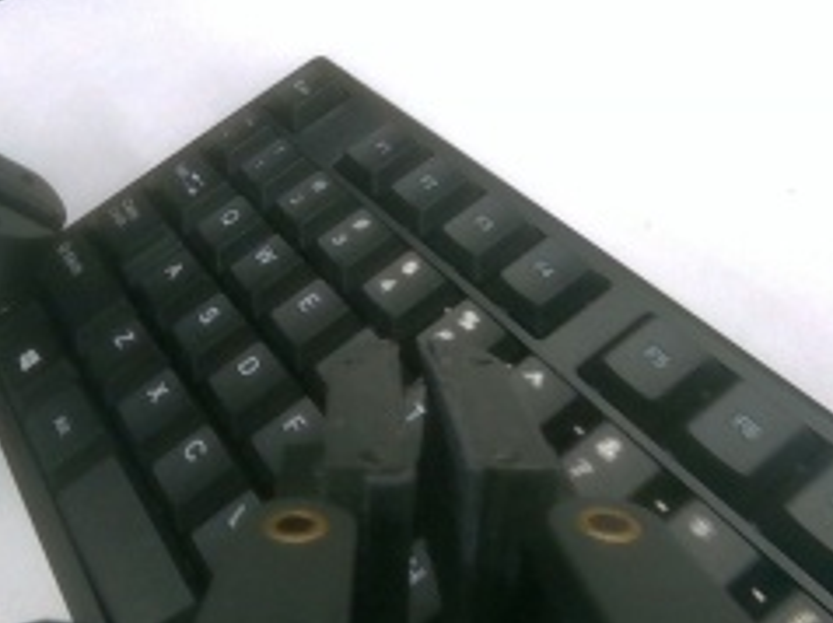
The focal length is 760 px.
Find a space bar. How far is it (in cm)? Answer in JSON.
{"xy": [145, 596], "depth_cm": 13.7}
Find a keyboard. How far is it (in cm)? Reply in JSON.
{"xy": [320, 232], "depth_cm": 18.0}
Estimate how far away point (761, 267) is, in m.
0.17
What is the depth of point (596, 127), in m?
0.20
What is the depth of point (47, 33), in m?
0.31
